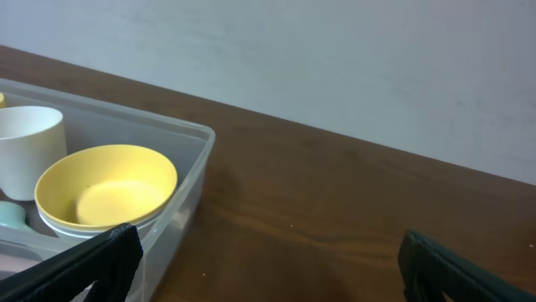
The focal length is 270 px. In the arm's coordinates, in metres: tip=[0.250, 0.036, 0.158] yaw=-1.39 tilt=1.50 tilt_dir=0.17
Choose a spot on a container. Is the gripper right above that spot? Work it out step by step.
Container: pixel (103, 122)
Spot straight below the gripper: below the picture
Offset right in the picture ~ -0.181 m
Offset up in the picture ~ 0.225 m
Picture right, in the arm's axes = (cos(yaw), sin(yaw)) = (cos(-1.39), sin(-1.39)) = (0.180, -0.984)
Picture up, in the arm's axes = (-sin(yaw), cos(yaw)) = (0.984, 0.180)
Move = offset right * picture right + offset up * picture up = -0.181 * (0.180, -0.984) + 0.225 * (0.984, 0.180) = (0.189, 0.219) m
New position = tip + move = (0.250, 0.036) + (0.189, 0.219) = (0.439, 0.255) m
Distance to move = sqrt(0.189**2 + 0.219**2) = 0.289 m
Lined up (within 0.02 m)? 0.289 >= 0.02, so no
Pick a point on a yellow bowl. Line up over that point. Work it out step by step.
Yellow bowl: pixel (106, 187)
Spot straight below the gripper: below the picture
Offset right in the picture ~ -0.153 m
Offset up in the picture ~ 0.164 m
Picture right, in the arm's axes = (cos(yaw), sin(yaw)) = (cos(-1.39), sin(-1.39)) = (0.180, -0.984)
Picture up, in the arm's axes = (-sin(yaw), cos(yaw)) = (0.984, 0.180)
Move = offset right * picture right + offset up * picture up = -0.153 * (0.180, -0.984) + 0.164 * (0.984, 0.180) = (0.134, 0.180) m
New position = tip + move = (0.250, 0.036) + (0.134, 0.180) = (0.384, 0.216) m
Distance to move = sqrt(0.134**2 + 0.180**2) = 0.224 m
Lined up before the move (within 0.02 m)? 0.224 >= 0.02, so no
